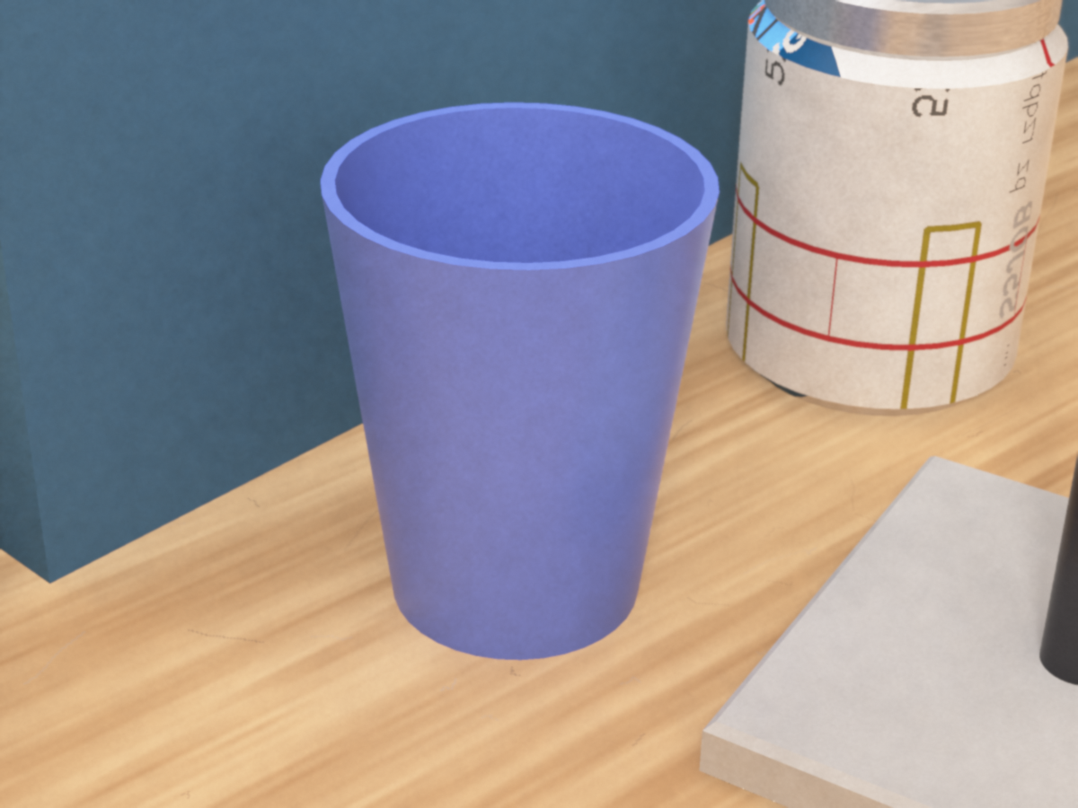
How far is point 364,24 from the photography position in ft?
1.544

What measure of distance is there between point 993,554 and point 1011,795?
0.083 meters

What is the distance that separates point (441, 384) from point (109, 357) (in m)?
0.097

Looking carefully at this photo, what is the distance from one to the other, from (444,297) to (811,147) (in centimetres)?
15.3

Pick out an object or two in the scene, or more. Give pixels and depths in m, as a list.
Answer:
- cup (517,357): 0.386 m

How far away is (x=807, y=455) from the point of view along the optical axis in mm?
515

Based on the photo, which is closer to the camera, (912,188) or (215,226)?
(215,226)

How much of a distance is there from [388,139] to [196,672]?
0.418 feet

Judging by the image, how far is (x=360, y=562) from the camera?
470 millimetres

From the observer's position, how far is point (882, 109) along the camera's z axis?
1.579 ft

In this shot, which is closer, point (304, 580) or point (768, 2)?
point (304, 580)

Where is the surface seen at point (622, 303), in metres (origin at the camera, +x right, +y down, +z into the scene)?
(0.017, -0.020, 0.385)

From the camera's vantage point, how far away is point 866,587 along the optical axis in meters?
0.440

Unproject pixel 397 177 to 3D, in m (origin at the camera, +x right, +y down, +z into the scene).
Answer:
(-0.032, -0.051, 0.436)

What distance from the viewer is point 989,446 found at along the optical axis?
0.520m

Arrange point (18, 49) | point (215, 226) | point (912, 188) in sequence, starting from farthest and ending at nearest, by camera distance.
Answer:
point (912, 188)
point (215, 226)
point (18, 49)

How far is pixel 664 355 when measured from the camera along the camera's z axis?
0.405 meters

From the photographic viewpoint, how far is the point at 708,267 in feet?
1.998
